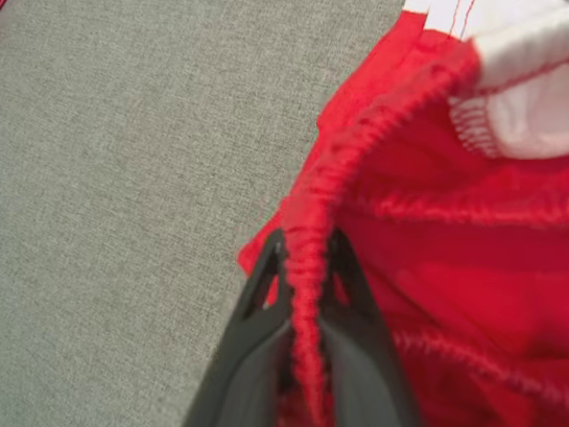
estimated depth of the surface at (298,88)	0.22 m
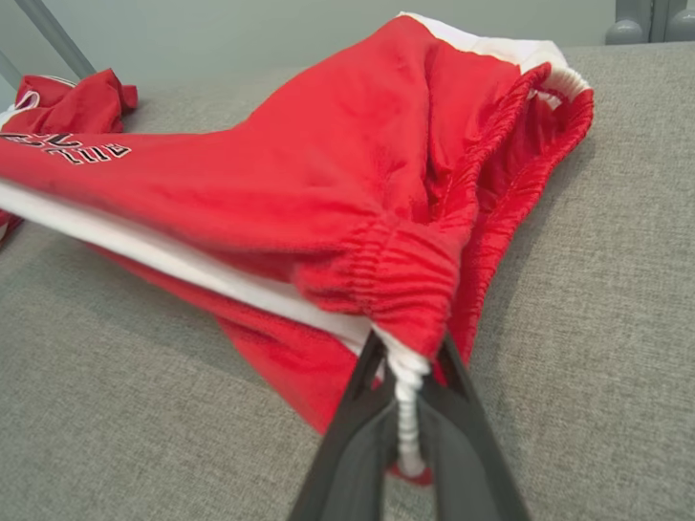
estimated depth of the surface at (237,370)	0.18 m
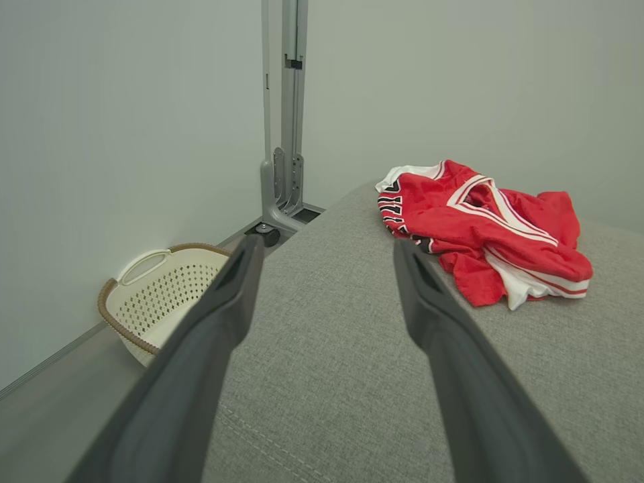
estimated depth of the surface at (366,230)	0.37 m
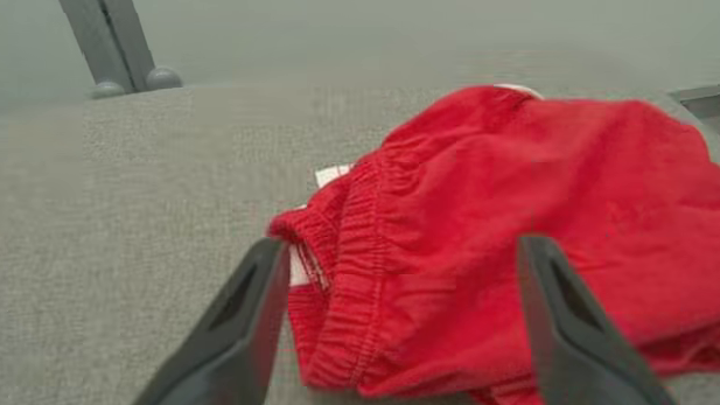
estimated depth of the surface at (584,155)	0.22 m
